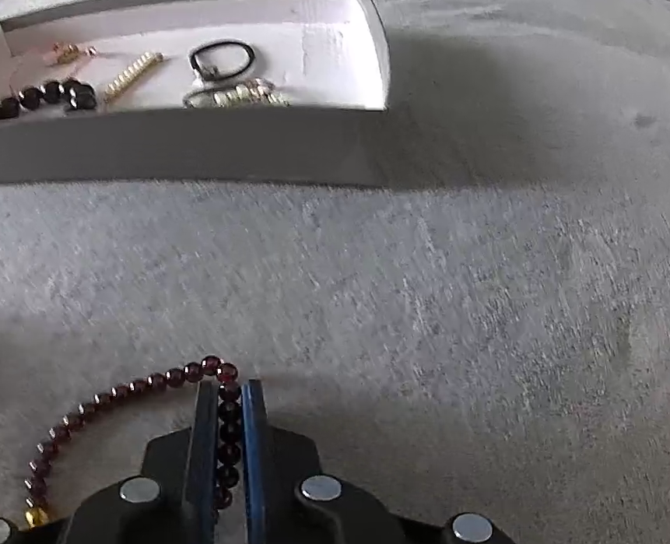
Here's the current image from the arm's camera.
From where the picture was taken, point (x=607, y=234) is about 7.4 inches away.
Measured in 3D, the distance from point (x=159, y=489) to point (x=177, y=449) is 0.6 inches.
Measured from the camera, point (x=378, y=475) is 4.6 inches away.
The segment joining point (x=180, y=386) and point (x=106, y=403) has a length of 0.9 inches.
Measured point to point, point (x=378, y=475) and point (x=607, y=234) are 5.8 inches apart.
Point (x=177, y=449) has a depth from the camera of 3.4 inches.
